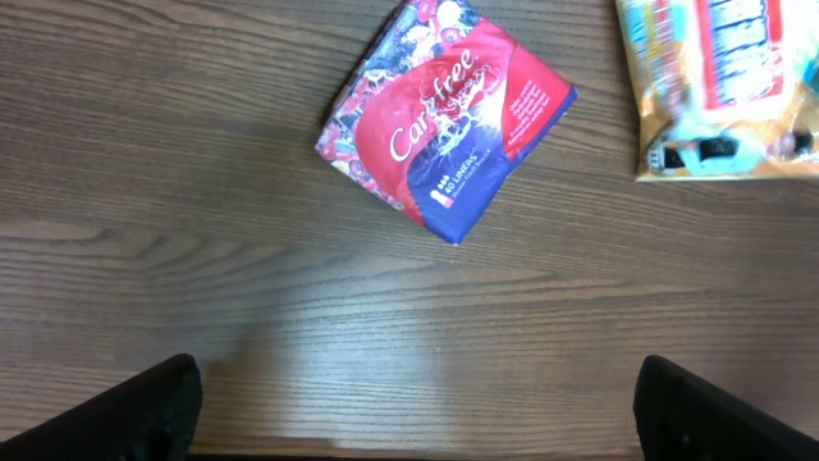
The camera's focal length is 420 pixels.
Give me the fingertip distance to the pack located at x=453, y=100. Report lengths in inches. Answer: 7.7 inches
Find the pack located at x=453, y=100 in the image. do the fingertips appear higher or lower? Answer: lower
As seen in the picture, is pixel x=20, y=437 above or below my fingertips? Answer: below
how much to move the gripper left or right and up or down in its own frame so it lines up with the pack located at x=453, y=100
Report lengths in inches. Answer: right: 1.0 inches; up: 1.3 inches
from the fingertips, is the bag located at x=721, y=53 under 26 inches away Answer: yes
